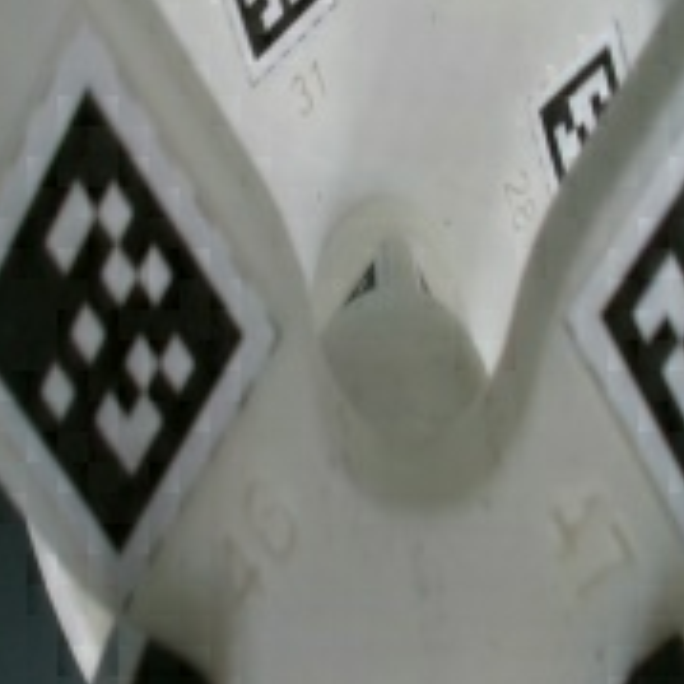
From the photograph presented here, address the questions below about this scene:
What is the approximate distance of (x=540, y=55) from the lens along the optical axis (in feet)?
0.432

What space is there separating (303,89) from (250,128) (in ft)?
0.043

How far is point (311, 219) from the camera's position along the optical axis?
0.140 m

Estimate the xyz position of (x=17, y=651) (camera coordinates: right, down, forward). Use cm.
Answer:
(-10.2, 5.5, 19.6)

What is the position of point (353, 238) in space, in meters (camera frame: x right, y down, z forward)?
(0.003, -0.013, 0.133)

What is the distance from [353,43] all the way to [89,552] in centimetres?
9.4

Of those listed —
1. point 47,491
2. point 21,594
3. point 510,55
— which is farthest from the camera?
point 21,594

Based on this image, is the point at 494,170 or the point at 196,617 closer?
the point at 196,617

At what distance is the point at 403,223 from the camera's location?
0.134 meters

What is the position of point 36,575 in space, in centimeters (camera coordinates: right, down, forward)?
(-9.4, 4.0, 19.1)

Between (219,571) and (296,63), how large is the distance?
0.295ft

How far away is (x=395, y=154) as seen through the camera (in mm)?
137

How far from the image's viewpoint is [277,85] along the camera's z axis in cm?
13.5

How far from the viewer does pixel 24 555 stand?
190 mm

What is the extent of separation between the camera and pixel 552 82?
13.3 centimetres

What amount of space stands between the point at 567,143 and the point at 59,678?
17.6cm

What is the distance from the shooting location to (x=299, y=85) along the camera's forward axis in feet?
0.441

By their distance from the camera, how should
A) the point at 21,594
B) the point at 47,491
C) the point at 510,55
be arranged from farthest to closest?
the point at 21,594
the point at 510,55
the point at 47,491

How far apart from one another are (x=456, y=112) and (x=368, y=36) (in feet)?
0.072

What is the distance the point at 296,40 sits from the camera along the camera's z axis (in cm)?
13.3

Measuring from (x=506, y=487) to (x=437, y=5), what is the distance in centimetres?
9.1

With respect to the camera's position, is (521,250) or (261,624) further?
(521,250)

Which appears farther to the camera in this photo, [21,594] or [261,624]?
[21,594]
